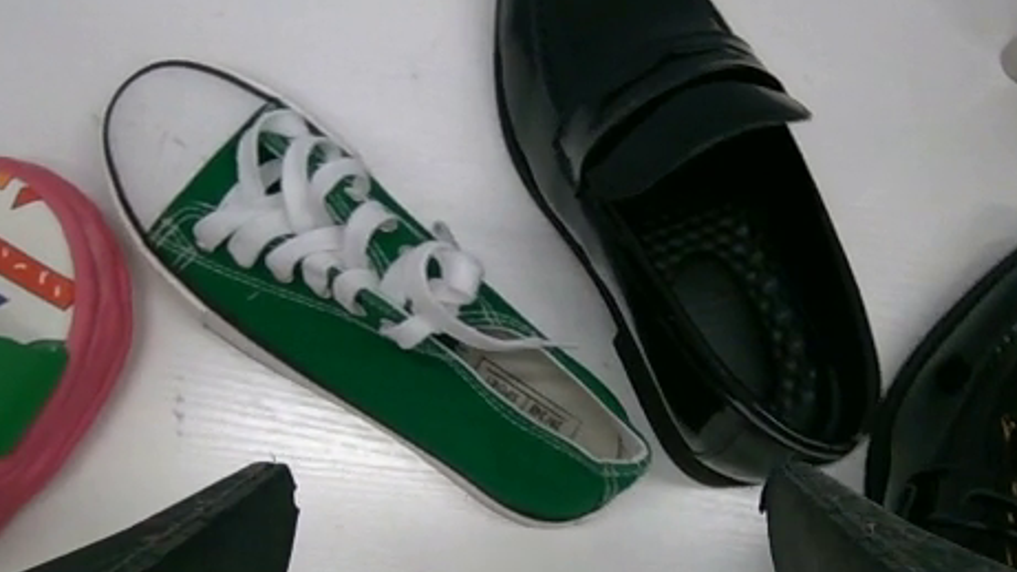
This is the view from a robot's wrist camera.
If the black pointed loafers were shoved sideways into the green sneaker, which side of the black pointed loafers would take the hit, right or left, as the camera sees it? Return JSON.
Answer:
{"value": "left"}
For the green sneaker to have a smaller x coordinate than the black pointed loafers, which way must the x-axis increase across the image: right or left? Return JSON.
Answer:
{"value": "right"}
